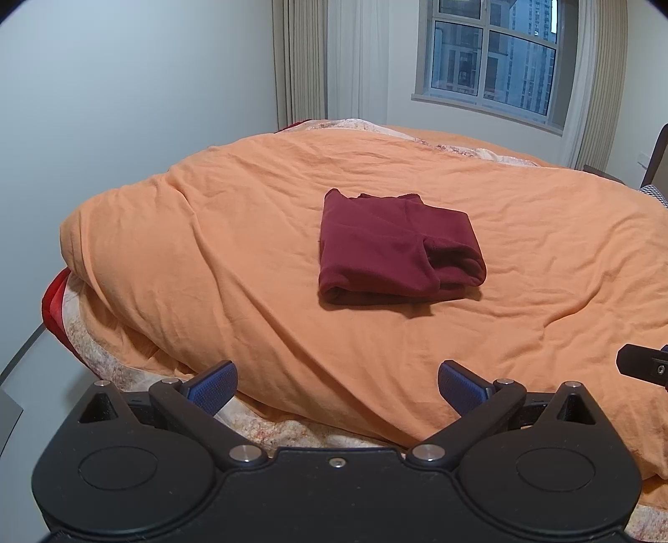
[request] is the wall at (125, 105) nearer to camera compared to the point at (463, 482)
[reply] nope
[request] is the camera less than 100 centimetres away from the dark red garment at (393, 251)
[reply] yep
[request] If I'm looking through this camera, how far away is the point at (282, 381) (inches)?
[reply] 13.6 inches
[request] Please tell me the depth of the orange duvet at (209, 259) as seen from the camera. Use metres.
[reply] 0.461 metres
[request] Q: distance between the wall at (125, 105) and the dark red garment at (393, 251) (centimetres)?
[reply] 177.1 centimetres
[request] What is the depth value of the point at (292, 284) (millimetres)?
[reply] 444 millimetres
